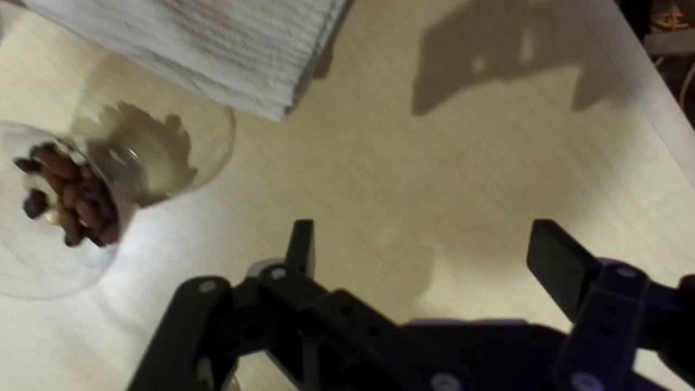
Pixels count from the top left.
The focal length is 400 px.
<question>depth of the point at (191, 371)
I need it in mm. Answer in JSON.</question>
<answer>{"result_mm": 79}</answer>
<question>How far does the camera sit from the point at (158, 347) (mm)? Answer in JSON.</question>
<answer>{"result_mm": 86}</answer>
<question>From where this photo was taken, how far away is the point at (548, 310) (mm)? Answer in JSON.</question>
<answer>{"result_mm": 294}</answer>
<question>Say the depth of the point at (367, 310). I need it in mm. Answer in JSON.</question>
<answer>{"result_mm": 92}</answer>
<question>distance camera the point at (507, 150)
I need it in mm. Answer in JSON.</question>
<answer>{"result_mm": 256}</answer>
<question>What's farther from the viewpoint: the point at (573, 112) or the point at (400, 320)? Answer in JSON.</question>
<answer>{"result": "point at (400, 320)"}</answer>
